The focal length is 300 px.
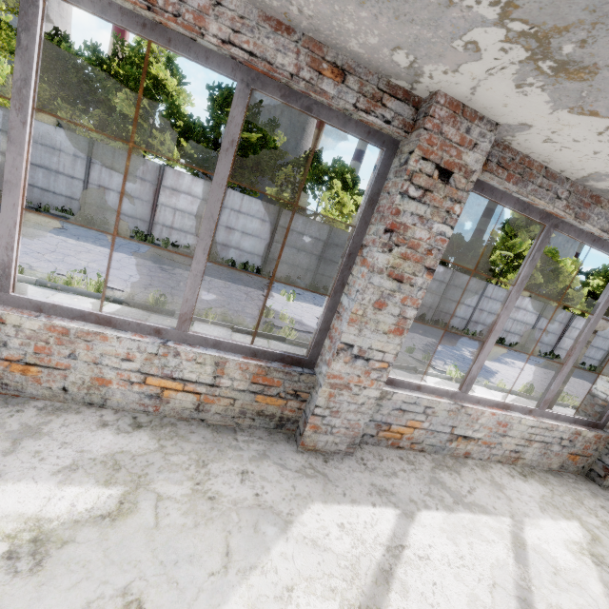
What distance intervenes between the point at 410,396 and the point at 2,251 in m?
3.76

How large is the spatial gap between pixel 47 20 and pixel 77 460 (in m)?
103

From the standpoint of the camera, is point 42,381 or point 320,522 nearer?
point 320,522

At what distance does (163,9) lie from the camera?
1.90 m

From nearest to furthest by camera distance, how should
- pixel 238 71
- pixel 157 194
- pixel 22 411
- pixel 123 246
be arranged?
pixel 238 71, pixel 22 411, pixel 123 246, pixel 157 194

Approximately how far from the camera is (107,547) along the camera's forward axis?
169 cm

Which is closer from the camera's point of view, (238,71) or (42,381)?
(238,71)

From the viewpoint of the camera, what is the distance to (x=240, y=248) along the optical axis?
16750 millimetres

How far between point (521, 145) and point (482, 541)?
11.1 feet

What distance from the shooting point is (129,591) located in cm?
155

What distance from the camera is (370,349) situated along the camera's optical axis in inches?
108

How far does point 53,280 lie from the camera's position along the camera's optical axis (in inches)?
282

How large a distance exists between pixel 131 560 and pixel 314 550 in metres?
1.12

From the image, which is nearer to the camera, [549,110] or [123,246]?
[549,110]

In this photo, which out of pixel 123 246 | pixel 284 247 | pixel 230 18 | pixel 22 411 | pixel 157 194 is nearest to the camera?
pixel 230 18

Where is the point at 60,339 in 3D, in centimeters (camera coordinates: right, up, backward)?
(-190, -27, -237)

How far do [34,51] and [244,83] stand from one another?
4.25 ft

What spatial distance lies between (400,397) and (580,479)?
3.34 m

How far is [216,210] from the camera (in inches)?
95.3

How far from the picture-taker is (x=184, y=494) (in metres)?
2.13

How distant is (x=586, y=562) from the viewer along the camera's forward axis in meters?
2.78

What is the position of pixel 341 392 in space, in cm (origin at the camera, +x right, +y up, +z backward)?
(34, -82, -283)

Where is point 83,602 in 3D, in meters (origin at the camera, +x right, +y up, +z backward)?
(-1.06, -1.42, -1.45)
